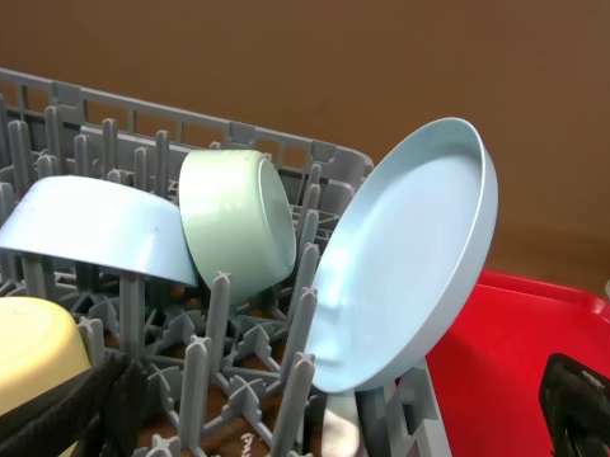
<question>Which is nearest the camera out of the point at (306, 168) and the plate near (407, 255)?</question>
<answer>plate near (407, 255)</answer>
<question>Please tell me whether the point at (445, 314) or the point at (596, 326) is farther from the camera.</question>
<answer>point at (596, 326)</answer>
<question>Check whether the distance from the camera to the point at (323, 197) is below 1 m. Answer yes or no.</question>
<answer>yes</answer>
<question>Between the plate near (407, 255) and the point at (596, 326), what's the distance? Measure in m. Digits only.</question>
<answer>0.321</answer>
